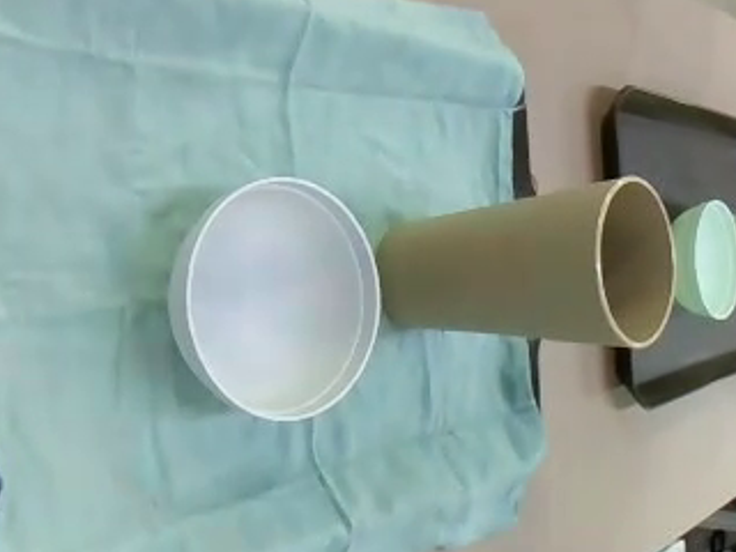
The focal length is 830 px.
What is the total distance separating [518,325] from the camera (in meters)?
0.44

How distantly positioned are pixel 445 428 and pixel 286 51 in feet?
0.90

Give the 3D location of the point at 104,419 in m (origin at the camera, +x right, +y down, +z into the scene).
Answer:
(-0.127, 0.066, 0.382)

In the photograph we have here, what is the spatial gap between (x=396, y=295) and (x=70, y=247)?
0.20 metres

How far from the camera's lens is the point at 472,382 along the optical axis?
1.909ft

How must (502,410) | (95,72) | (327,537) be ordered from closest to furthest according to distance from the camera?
(95,72) → (327,537) → (502,410)

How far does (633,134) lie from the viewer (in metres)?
0.76

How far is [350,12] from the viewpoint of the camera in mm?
497

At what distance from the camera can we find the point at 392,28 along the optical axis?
1.704 feet

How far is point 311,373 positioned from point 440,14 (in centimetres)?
27.6

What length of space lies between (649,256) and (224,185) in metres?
0.23

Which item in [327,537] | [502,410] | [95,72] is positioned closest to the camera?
[95,72]

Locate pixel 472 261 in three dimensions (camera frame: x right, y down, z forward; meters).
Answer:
(0.055, -0.008, 0.441)

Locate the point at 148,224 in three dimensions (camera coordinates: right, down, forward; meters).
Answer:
(-0.109, -0.027, 0.407)

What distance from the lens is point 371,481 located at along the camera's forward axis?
51.6 cm

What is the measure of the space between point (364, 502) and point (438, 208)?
0.675 feet

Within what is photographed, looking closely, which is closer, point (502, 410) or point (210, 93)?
point (210, 93)

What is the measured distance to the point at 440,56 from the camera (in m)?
0.55

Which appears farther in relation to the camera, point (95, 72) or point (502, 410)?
point (502, 410)

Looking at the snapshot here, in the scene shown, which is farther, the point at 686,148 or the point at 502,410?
the point at 686,148

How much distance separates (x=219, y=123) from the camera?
44.0cm

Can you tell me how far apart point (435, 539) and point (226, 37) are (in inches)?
13.76

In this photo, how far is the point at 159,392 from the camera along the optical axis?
16.06 inches
